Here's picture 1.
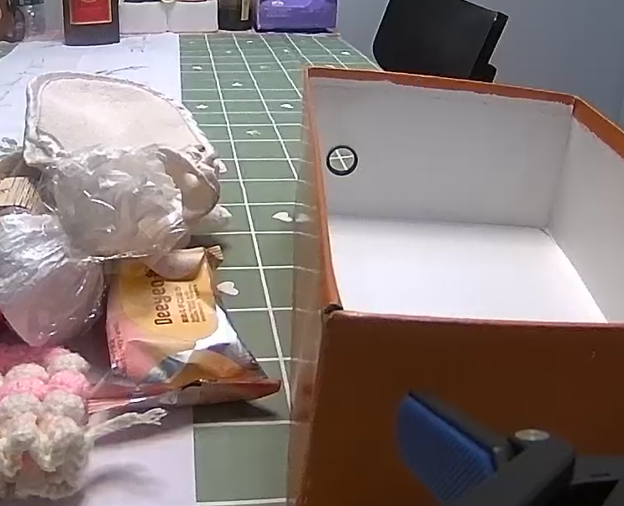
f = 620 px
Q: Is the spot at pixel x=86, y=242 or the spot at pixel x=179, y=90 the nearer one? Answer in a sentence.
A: I'd say the spot at pixel x=86, y=242.
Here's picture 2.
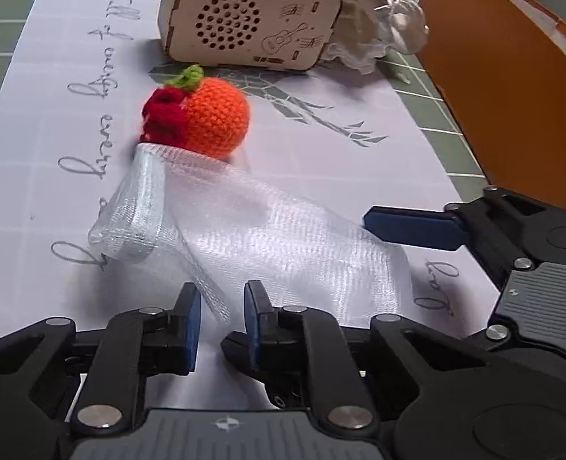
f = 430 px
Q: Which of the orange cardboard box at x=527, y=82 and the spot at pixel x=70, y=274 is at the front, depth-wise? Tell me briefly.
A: Going with the spot at pixel x=70, y=274.
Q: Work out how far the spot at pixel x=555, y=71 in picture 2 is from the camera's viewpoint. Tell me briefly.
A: Estimated at 9.6 inches.
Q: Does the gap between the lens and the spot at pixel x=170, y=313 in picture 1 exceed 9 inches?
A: Yes.
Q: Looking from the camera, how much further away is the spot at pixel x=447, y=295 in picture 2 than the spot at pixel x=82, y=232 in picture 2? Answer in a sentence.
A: The spot at pixel x=447, y=295 in picture 2 is farther by 2.2 inches.
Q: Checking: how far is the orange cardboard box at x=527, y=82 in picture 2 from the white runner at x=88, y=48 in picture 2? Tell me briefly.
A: Estimated: 12.4 inches.
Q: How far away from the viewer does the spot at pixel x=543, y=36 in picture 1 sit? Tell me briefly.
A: Maybe 51.7 inches.
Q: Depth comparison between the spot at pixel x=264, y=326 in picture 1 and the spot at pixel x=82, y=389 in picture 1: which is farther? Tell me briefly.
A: the spot at pixel x=264, y=326 in picture 1
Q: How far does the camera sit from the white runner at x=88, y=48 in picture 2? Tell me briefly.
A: Roughly 9.5 inches.
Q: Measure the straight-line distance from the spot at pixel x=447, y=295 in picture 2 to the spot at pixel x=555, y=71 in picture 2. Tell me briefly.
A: Just about 7.0 inches.
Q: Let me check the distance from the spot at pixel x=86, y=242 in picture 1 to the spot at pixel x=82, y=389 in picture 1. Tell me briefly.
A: Estimated: 2.8 inches.
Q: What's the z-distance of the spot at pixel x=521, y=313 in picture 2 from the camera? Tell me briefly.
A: Around 4.8 inches.
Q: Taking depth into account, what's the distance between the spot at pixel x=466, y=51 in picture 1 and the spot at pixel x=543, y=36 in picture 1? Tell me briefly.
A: roughly 27.1 inches
